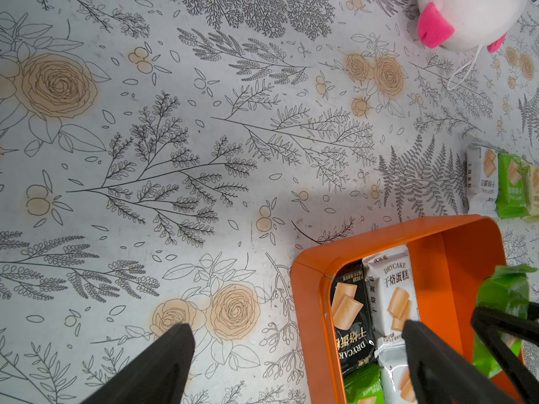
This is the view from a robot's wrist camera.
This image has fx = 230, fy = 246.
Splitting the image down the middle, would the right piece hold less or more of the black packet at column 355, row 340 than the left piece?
more

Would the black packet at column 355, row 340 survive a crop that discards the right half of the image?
no

